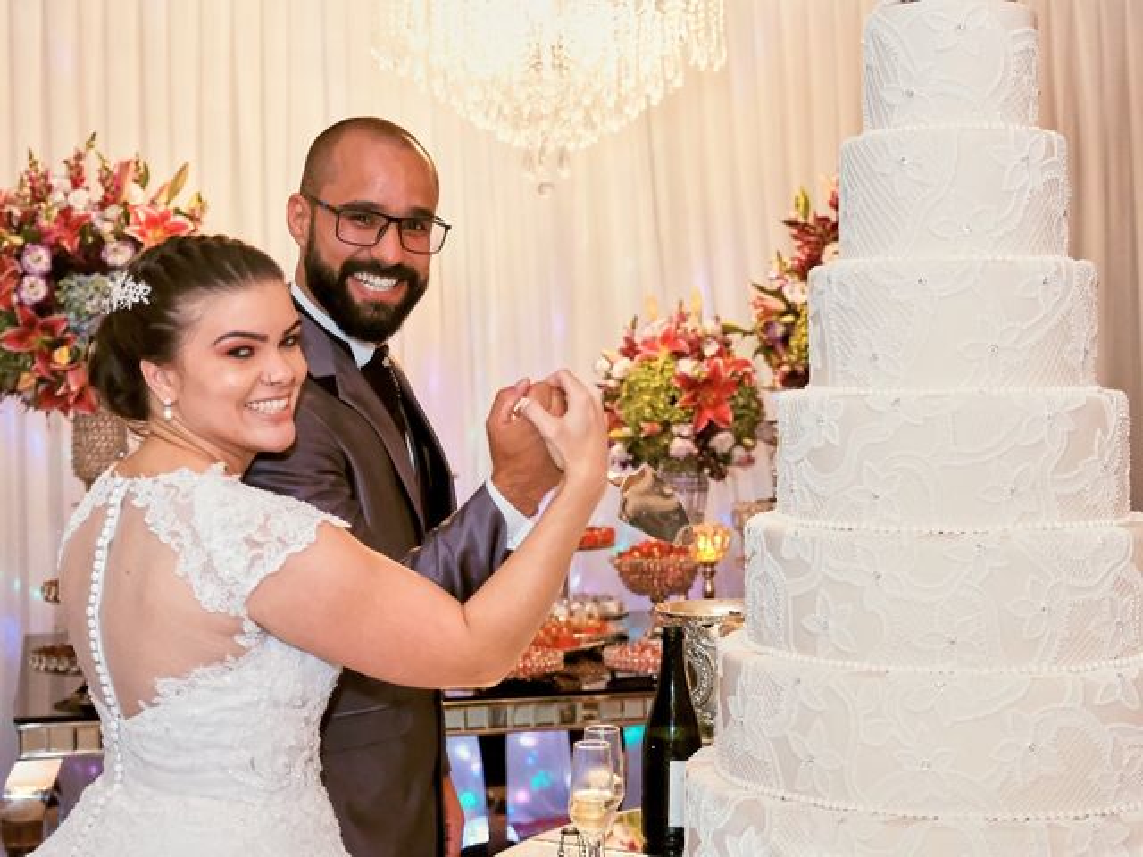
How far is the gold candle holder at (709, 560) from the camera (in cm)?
438.3
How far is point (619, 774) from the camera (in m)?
2.626
